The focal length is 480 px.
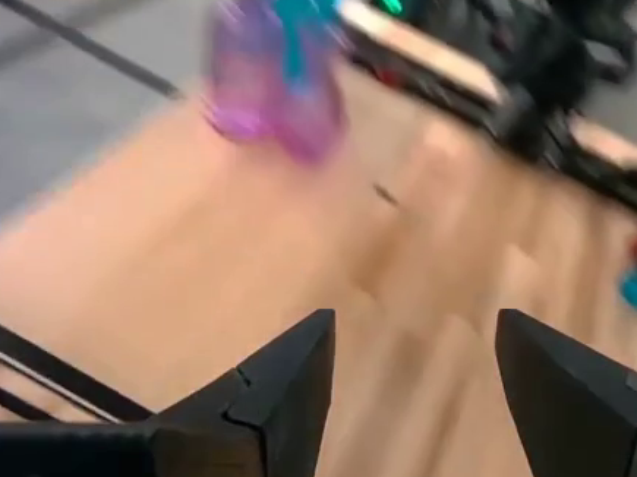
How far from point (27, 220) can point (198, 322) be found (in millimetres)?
138

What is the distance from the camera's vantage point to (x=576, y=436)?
0.222 feet

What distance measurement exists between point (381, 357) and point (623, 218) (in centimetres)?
48.1

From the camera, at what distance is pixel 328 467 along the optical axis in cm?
41.6

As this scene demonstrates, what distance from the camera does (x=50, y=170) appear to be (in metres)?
1.611

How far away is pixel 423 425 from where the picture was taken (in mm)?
450

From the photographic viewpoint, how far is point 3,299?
311mm

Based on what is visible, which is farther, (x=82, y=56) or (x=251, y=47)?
(x=82, y=56)

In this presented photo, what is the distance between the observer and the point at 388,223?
0.598 m

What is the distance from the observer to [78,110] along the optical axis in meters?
1.801

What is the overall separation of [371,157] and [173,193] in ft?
1.136

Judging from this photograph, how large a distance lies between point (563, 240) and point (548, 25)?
295 millimetres

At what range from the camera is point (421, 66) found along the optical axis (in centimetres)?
80.3

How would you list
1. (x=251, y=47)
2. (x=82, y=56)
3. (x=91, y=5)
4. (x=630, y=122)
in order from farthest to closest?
(x=630, y=122) > (x=91, y=5) > (x=82, y=56) > (x=251, y=47)

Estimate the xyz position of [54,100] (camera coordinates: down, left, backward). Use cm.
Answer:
(-48.9, 92.2, -181.0)

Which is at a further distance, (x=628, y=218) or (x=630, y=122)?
(x=630, y=122)

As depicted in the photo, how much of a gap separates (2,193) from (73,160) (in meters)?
0.226

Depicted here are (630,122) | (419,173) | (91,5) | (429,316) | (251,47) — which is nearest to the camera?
(251,47)

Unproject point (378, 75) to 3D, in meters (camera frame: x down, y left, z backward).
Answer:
(-0.268, -0.100, -0.779)

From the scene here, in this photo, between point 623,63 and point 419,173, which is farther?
point 419,173

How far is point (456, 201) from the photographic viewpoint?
0.641 meters

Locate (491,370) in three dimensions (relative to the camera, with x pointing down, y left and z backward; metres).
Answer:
(0.145, -0.189, -0.496)

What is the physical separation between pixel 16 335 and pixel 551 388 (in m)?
0.312
